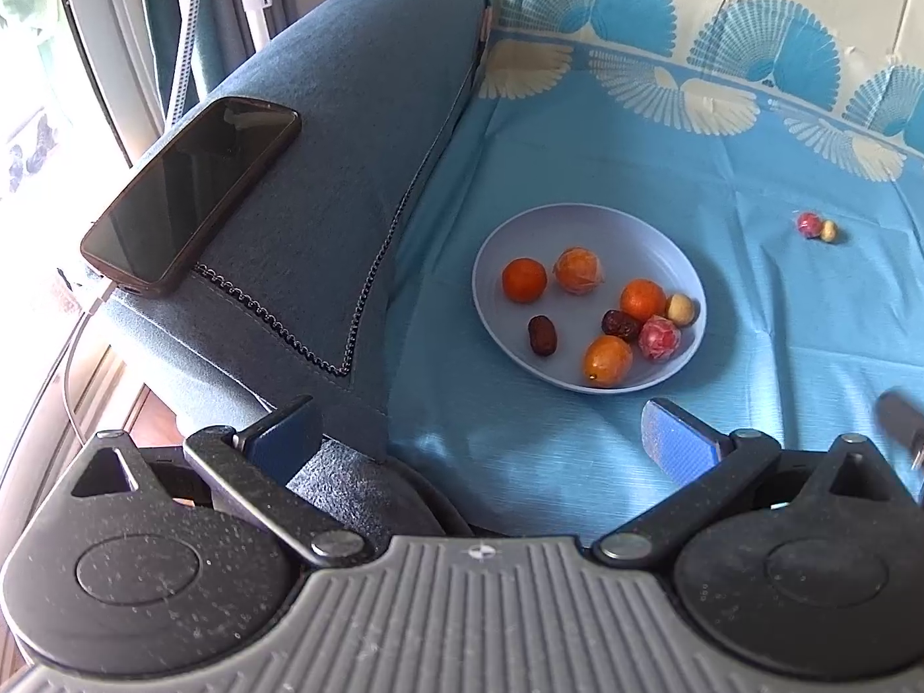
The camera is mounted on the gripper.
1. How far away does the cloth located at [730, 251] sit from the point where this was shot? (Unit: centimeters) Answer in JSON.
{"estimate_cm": 45.5}
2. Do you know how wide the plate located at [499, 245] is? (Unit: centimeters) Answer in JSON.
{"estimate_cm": 19.5}
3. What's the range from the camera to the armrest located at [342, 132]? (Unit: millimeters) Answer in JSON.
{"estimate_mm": 335}
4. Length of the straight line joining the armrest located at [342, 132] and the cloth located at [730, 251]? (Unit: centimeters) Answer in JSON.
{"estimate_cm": 38.0}
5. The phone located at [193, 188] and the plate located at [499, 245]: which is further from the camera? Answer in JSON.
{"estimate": "plate"}
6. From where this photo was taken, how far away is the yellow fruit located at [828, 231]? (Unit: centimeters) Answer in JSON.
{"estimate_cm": 45.6}
